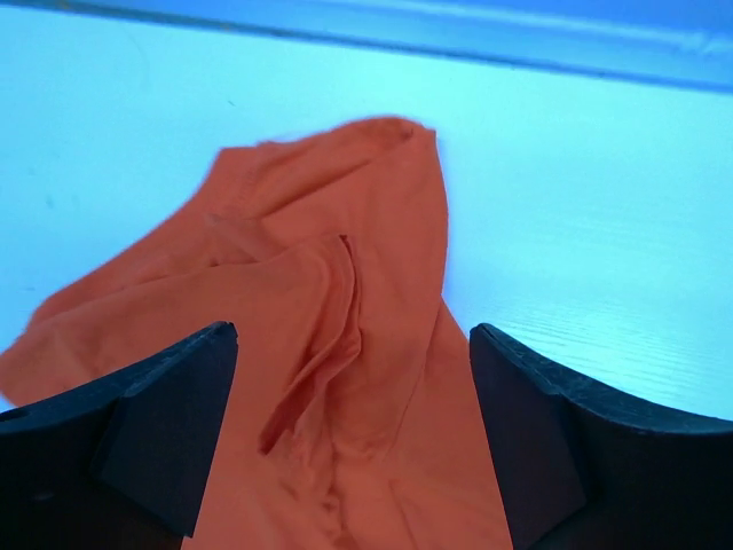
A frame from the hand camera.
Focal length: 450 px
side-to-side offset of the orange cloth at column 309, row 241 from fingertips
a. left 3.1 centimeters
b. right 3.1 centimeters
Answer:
a
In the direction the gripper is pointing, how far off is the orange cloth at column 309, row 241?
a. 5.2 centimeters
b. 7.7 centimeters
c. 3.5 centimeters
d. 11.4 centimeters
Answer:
d
